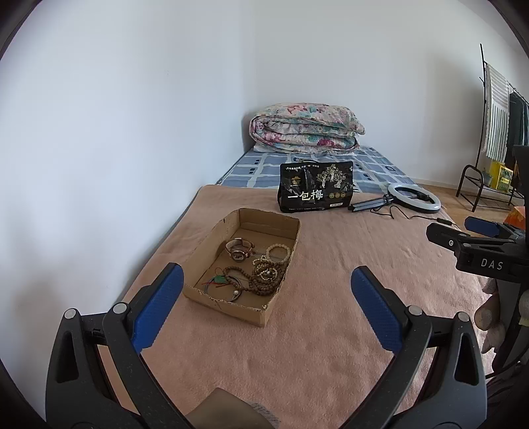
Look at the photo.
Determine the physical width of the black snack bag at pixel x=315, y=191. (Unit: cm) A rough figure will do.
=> My estimate is 15 cm.
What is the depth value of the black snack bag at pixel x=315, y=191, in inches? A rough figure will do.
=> I'd estimate 24 in.
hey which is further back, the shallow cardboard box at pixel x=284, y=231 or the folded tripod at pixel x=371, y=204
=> The folded tripod is further away.
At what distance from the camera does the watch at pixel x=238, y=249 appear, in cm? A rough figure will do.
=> Roughly 46 cm from the viewpoint.
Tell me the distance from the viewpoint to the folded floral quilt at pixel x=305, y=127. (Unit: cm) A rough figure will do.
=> That's 119 cm.
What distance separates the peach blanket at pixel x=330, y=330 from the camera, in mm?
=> The peach blanket at pixel x=330, y=330 sits about 281 mm away.
